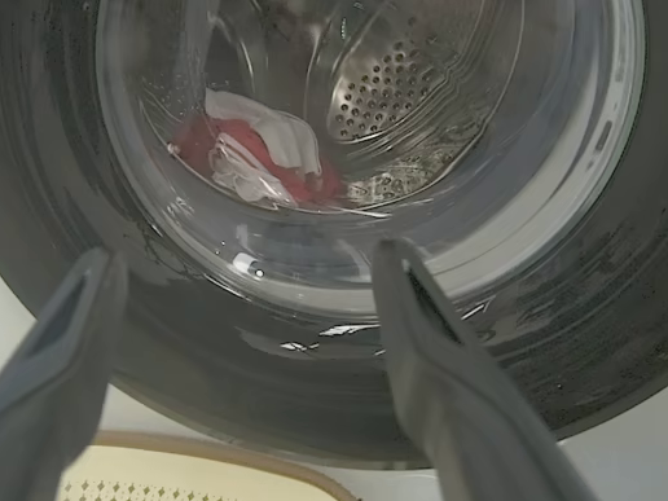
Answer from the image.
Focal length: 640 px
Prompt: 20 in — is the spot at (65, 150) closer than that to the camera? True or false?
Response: true

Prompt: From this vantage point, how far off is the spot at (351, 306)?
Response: 16.8 in

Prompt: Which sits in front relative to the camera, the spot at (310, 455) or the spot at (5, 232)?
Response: the spot at (5, 232)

